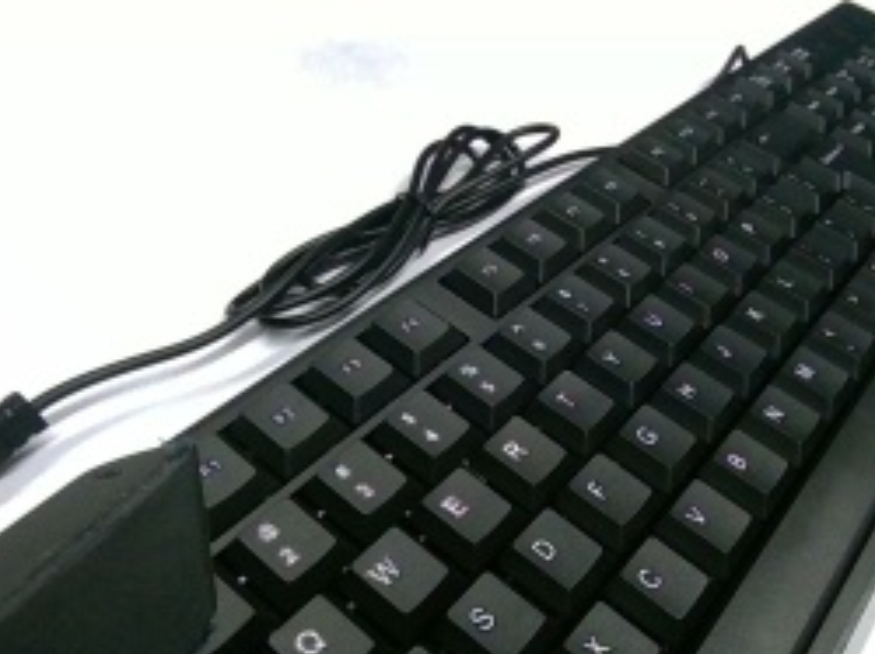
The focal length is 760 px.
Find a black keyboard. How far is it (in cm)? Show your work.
Location: (565, 487)
Endpoints: (324, 339), (861, 604)
Size in pixels = sqrt((861 - 324)**2 + (604 - 339)**2) = 599 px
Actual size ~ 13.0 cm
Distance from the camera = focal length * actual size / size in pixels = 760 * 13.0 / 599 = 16.5 cm
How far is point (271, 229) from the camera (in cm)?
22.8
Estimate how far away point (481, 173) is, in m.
0.254
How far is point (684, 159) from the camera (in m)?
0.244
